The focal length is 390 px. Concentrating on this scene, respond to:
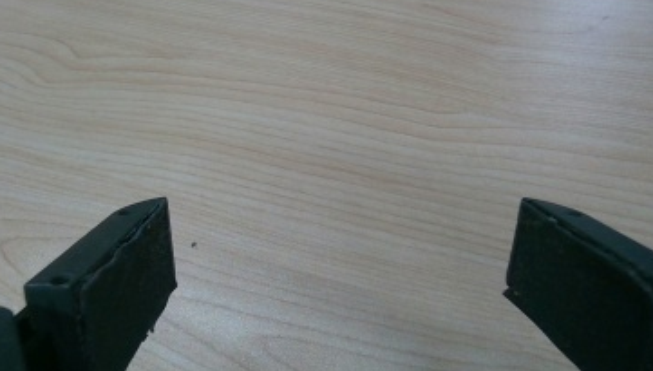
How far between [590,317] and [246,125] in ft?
0.510

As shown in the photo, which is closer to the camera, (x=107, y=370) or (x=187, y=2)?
(x=107, y=370)

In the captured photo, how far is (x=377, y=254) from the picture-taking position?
148mm

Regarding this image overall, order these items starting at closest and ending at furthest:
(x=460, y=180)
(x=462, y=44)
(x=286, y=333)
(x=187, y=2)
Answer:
(x=286, y=333)
(x=460, y=180)
(x=462, y=44)
(x=187, y=2)

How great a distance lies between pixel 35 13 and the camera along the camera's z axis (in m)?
0.259

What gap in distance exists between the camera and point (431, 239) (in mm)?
152

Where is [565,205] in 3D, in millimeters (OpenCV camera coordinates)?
(95, 8, 161)

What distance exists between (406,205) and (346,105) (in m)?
0.064

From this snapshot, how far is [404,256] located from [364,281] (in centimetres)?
1.8

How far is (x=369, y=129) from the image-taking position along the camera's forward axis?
18.7cm

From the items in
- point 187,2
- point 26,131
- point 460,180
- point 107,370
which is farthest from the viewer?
point 187,2

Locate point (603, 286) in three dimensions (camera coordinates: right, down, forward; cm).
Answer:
(4.6, 1.7, 6.8)

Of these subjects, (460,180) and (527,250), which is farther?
(460,180)

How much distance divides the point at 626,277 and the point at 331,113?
0.147 m

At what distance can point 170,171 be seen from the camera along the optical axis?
6.83 inches

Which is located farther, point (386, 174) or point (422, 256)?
point (386, 174)

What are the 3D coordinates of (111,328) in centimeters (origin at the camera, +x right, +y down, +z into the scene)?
(-3.8, 2.5, 6.7)

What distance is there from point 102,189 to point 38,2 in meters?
0.197

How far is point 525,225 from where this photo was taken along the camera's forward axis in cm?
8.8

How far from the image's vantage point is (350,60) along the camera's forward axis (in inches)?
8.64

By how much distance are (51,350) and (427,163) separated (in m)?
0.149

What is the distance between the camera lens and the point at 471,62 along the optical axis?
216mm

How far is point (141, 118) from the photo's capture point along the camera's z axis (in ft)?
0.637
